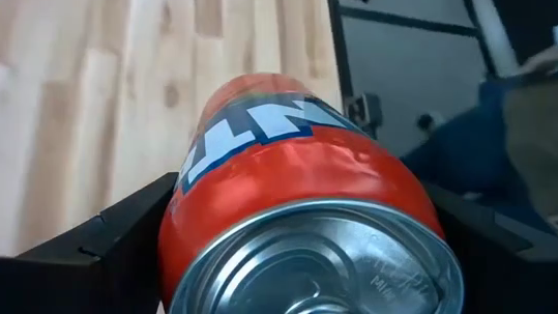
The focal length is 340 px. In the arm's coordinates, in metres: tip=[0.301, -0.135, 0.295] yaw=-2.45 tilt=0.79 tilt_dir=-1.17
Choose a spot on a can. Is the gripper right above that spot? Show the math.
Can: at (285, 169)
Where the gripper would land: (287, 188)
Offset right in the image ≈ -0.018 m
Offset up in the image ≈ -0.008 m (measured in the arm's xy plane; from this camera angle, the point appears above the landing spot)
Image right, in the arm's axes = (cos(yaw), sin(yaw)) = (cos(-2.45), sin(-2.45)) = (-0.770, -0.638)
Image up, in the arm's axes = (-sin(yaw), cos(yaw)) = (0.638, -0.770)
Move = offset right × image right + offset up × image up = -0.018 × (-0.770, -0.638) + (-0.008) × (0.638, -0.770) = (0.009, 0.018) m
Target = tip + move = (0.301, -0.135) + (0.009, 0.018) = (0.310, -0.117) m
Length of the move = √(0.009² + 0.018²) = 0.02012 m
Lined up (within 0.02 m)? 0.02012 ≥ 0.02, so no
